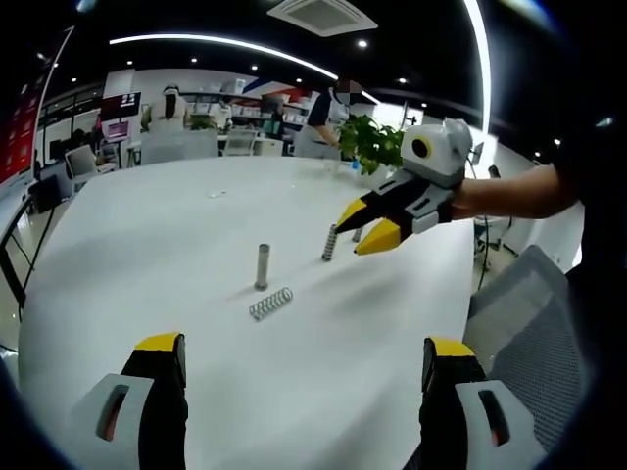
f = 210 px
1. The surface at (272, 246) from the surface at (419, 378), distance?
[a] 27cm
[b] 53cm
[a]
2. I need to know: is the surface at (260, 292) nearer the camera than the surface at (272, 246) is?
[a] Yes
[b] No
[a]
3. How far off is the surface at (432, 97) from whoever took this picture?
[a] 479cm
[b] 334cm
[b]
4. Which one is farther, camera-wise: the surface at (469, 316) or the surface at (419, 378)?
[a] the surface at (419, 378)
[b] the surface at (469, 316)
[b]
